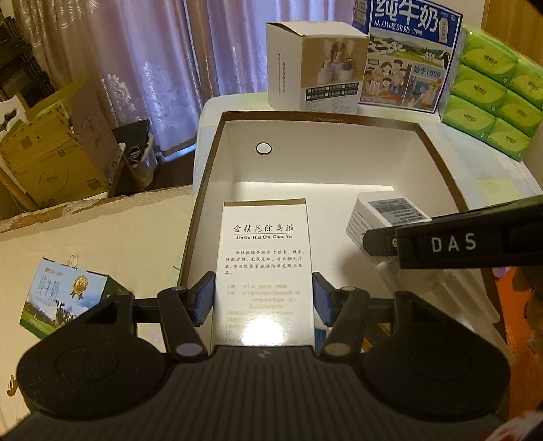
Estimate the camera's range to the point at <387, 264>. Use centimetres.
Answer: Roughly 14.3 cm.
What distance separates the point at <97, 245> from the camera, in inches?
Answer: That's 25.1 in.
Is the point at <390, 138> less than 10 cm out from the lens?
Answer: No.
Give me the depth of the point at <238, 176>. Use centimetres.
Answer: About 35.3 cm from the camera.
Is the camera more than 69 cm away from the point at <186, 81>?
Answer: Yes.
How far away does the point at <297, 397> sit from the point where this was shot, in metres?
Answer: Approximately 0.044 m.
